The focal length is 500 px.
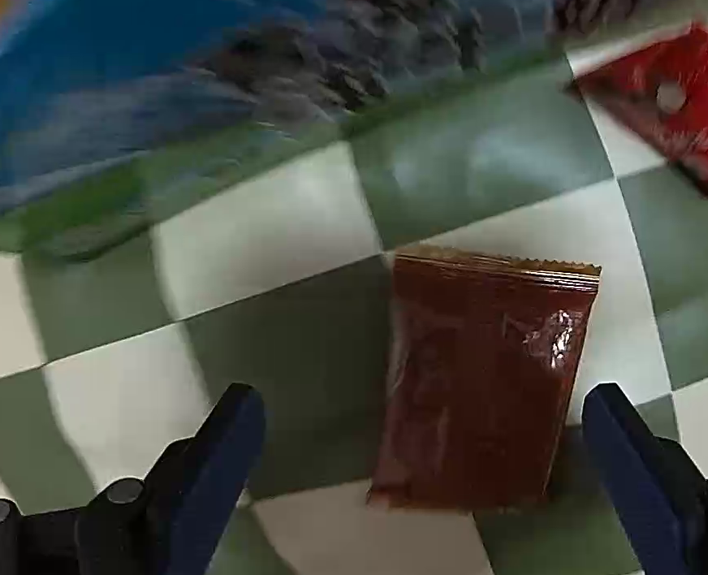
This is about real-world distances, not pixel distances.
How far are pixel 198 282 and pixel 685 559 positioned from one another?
0.513 ft

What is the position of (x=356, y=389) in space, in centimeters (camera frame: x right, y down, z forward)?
(0.0, 3.1, 15.2)

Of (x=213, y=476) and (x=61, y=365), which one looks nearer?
(x=213, y=476)

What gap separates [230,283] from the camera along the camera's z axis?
0.531 ft

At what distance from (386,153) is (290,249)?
42 millimetres

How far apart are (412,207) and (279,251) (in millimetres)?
44

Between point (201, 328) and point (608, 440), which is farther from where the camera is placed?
point (201, 328)

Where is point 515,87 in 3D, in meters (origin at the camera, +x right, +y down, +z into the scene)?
(0.049, -0.062, 0.139)

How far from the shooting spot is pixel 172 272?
6.63 inches

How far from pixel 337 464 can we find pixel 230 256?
7.6 cm

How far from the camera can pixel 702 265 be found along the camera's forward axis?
12.6cm

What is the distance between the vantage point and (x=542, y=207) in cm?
13.9

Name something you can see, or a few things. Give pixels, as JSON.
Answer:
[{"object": "brown packet", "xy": [484, 378]}]

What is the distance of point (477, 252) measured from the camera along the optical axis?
0.136 m

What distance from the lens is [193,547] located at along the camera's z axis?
7.8 cm

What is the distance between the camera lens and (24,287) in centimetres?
19.0

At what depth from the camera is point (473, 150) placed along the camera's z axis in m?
0.143

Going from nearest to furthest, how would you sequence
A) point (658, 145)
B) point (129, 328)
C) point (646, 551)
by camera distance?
point (646, 551) → point (658, 145) → point (129, 328)
